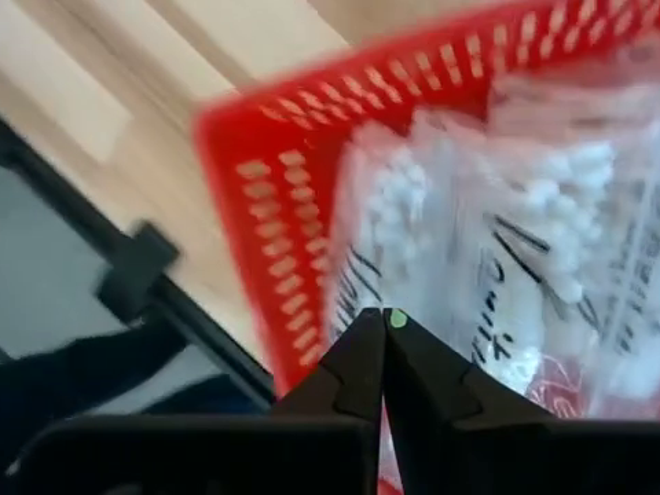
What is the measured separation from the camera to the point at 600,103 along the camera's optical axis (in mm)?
108

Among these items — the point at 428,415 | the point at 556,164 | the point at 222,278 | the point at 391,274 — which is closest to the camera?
the point at 428,415

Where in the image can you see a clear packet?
(374, 261)

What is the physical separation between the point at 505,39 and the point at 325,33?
7.7 cm

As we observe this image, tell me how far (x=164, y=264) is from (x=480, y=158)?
164 millimetres

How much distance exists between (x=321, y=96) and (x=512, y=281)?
7.4cm

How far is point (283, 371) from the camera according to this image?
0.149m

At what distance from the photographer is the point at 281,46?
0.578 ft

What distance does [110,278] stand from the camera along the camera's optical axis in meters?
0.229

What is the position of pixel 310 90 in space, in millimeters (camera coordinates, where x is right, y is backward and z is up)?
(-6, -127, 45)

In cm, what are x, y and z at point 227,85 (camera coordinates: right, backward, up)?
(-4.3, -18.8, 6.8)

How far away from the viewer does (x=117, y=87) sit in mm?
205

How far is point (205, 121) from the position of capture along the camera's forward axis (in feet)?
0.430

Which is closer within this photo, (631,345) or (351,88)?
(631,345)

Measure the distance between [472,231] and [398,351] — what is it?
0.139 ft

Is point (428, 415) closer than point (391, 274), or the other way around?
point (428, 415)

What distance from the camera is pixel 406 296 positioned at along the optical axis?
12.0 cm

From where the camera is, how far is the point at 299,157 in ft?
0.530
